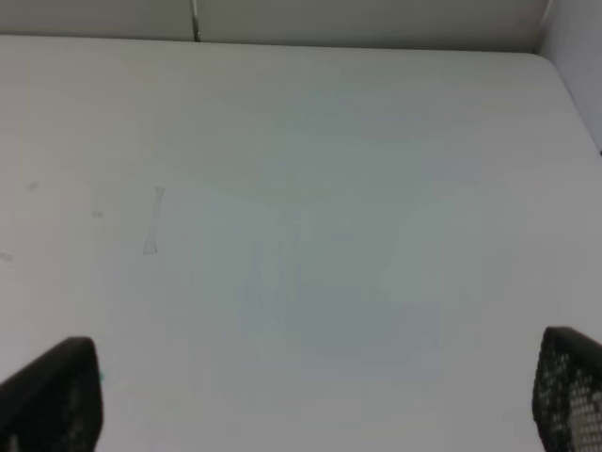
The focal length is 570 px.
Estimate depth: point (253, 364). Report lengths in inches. 15.8 inches
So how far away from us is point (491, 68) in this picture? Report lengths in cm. 65.8 centimetres
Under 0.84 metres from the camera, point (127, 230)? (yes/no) Yes
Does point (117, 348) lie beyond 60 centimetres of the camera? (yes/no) No
